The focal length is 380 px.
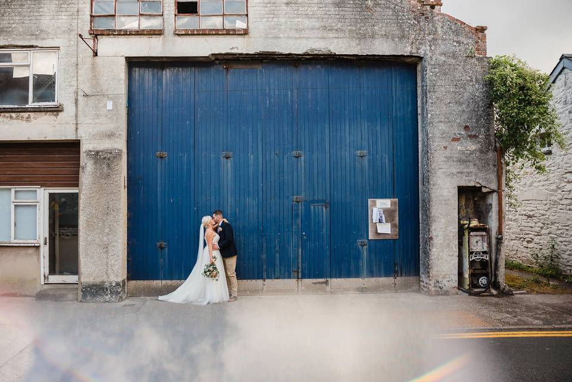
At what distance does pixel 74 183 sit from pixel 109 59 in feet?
9.66

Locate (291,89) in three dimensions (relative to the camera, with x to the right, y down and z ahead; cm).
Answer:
(12, -238, 908)

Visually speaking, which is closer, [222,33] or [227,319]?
[227,319]

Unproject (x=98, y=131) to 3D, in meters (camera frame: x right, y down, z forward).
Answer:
(-4.20, -1.34, 8.59)

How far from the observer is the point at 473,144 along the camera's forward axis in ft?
29.0

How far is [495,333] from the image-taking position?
20.9 ft

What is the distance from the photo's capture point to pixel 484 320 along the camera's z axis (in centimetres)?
700

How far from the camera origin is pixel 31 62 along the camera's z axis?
28.5ft

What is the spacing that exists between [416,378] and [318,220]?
15.0 feet

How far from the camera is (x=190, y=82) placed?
355 inches

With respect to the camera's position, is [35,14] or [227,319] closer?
[227,319]

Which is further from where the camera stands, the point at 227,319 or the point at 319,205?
the point at 319,205

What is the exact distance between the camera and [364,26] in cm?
883

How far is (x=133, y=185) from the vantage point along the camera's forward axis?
8875 mm

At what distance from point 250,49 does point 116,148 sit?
12.3ft

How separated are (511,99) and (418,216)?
325cm

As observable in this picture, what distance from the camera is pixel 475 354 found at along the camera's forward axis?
555 centimetres

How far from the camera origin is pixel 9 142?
8.75 meters

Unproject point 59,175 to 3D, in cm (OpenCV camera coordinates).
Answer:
(-526, -37, 895)

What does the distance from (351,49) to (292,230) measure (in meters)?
4.38

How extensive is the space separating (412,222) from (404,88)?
3.21 meters
